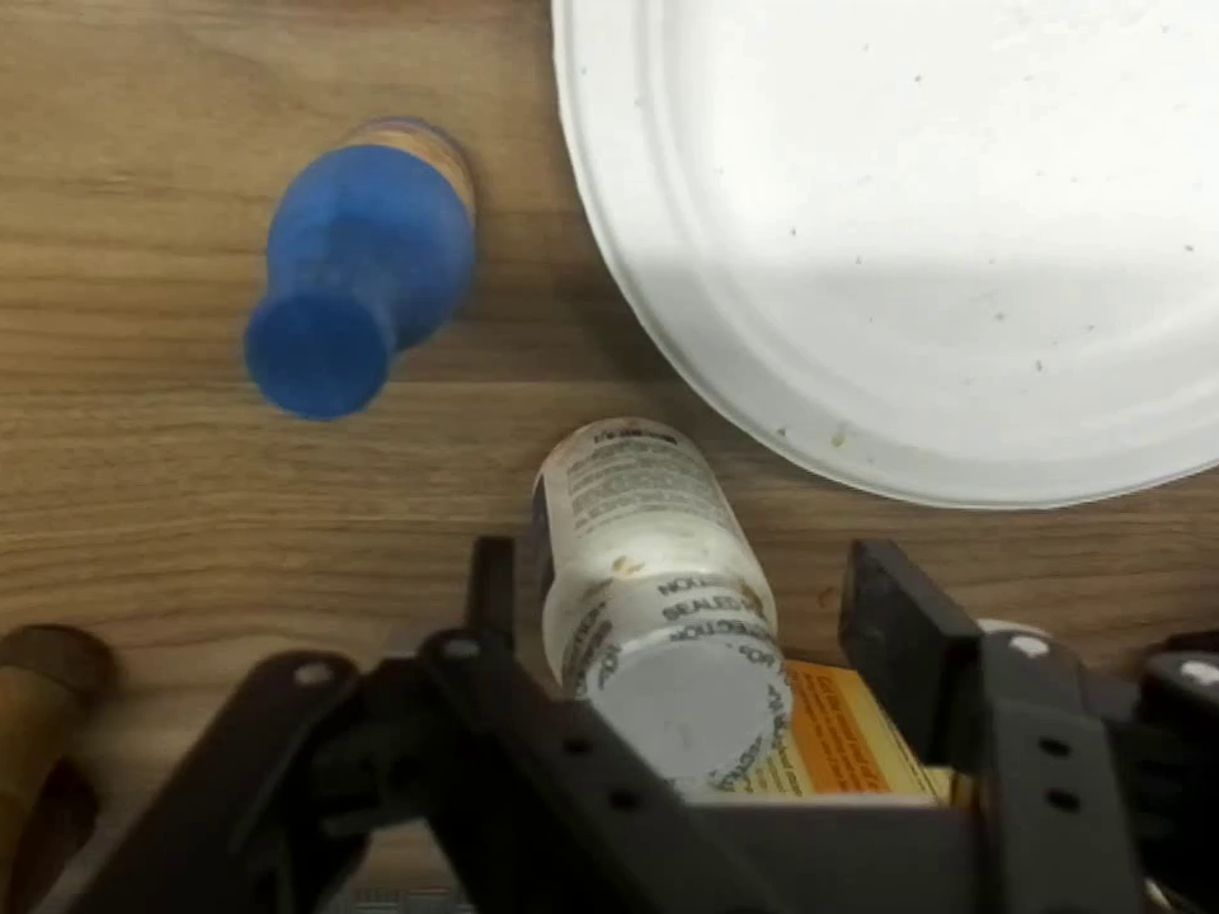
[request] Is the breadth of the white bottle seen at column 659, row 533 smaller than 0.03 metres? True or false?
[reply] False.
[request] What's the spatial distance between the white bottle seen at column 659, row 533 and the plate seen at column 968, row 255? Reply in plain English.
[reply] approx 0.105 metres
[request] Which is the closer of the two, the plate seen at column 968, row 255 or the white bottle seen at column 659, row 533? Reply in plain English.
[reply] the white bottle
